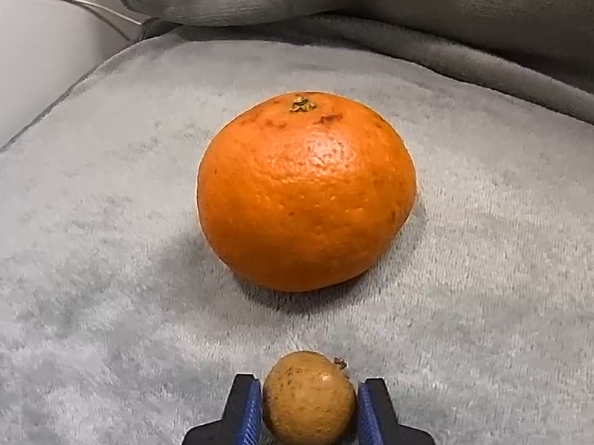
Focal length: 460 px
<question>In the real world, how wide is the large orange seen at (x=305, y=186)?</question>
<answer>roughly 7.1 cm</answer>
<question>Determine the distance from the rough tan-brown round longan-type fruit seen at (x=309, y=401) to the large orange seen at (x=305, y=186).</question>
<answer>roughly 5.8 cm</answer>
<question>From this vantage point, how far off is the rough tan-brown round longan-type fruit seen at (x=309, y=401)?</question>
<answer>roughly 11.6 cm</answer>
